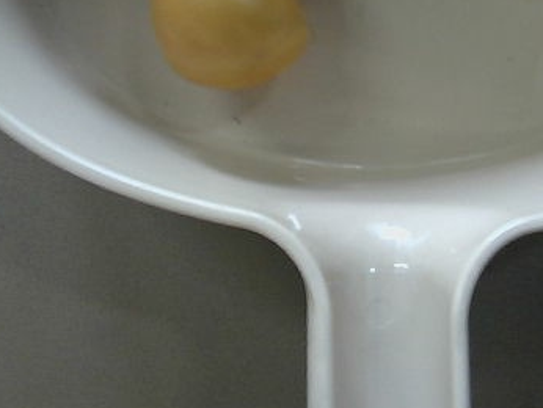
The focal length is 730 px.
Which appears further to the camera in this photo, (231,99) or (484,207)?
(231,99)

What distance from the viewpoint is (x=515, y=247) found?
19.7 centimetres

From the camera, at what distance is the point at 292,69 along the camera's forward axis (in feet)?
0.649

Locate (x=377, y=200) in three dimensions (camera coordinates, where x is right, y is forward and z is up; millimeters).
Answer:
(23, 156, 1)

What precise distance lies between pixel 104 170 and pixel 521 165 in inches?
3.88

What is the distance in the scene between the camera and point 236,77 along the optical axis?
0.576ft

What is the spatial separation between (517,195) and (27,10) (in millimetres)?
129

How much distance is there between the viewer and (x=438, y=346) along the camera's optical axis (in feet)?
0.429

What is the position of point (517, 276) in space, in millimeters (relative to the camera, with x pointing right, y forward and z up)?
(68, 197, -20)

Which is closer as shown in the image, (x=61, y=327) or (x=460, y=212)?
(x=460, y=212)

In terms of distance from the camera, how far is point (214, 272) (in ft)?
0.667

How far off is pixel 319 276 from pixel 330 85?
79mm

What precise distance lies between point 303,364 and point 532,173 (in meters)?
0.081

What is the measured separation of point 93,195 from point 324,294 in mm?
95

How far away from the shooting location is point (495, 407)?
19.8 cm

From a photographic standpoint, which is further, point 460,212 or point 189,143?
point 189,143

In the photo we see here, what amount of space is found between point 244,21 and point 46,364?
11.0cm

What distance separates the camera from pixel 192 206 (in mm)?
145

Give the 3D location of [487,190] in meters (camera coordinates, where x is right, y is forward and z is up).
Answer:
(0.049, 0.162, 0.003)

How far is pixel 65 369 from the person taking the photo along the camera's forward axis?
207 mm

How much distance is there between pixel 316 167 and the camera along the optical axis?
0.635 feet
